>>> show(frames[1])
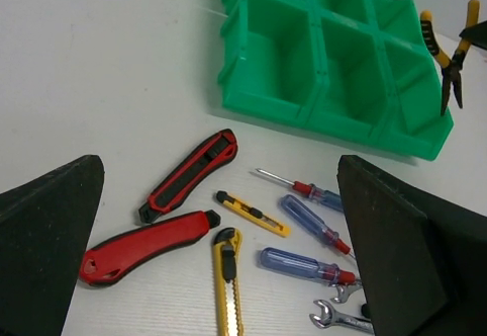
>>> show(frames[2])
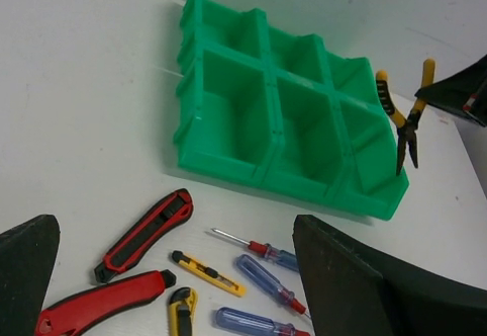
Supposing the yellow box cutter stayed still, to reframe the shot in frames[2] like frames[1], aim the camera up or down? Down.
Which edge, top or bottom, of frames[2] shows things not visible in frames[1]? Top.
